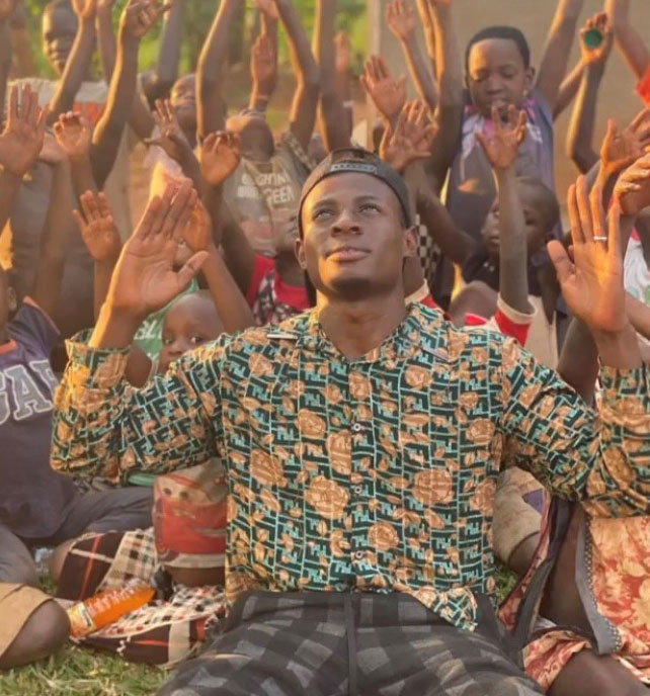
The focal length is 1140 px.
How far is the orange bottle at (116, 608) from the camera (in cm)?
287.5
